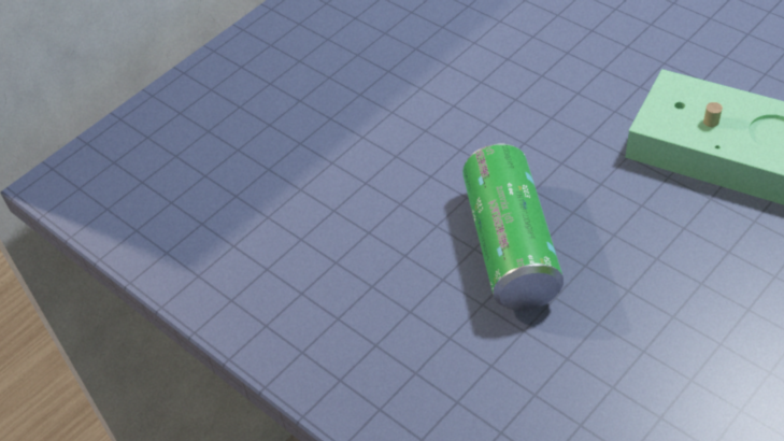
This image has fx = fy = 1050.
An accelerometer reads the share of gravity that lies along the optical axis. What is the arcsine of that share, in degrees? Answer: Around 49 deg.
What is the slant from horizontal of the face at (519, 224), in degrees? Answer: Around 4 deg.
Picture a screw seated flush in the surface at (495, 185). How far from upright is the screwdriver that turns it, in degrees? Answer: Around 18 deg.
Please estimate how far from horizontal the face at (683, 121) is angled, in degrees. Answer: Around 0 deg.
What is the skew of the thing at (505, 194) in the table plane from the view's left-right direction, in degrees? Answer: Around 82 deg.
